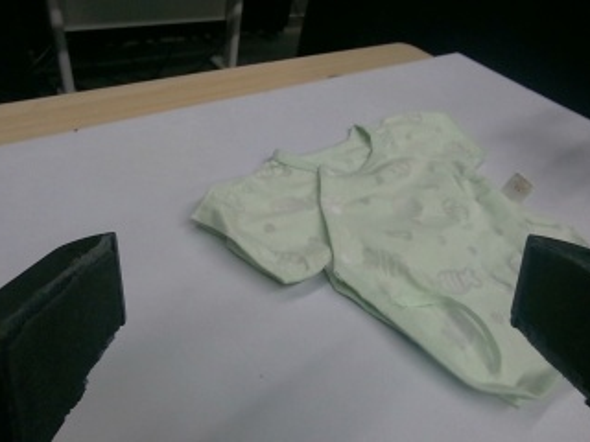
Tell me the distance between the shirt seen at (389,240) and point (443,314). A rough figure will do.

The segment joining the shirt seen at (389,240) and point (443,314) has a length of 6cm.

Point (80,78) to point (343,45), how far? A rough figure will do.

The segment joining point (80,78) and point (343,45) has a length of 110cm.

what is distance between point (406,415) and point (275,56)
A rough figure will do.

As the crow flies, point (406,415) to point (275,56) is 220cm.

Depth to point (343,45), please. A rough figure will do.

Looking through the camera, point (343,45) is about 142cm away.

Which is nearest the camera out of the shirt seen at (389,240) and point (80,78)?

In this photo, of the shirt seen at (389,240) and point (80,78), the one closer to the camera is the shirt seen at (389,240).

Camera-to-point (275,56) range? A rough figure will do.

In camera coordinates, point (275,56) has a depth of 216cm.

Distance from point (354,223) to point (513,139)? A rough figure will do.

Point (354,223) lies at a distance from point (513,139) of about 29cm.

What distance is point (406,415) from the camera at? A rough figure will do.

Seen from the camera, point (406,415) lies at a depth of 21cm.

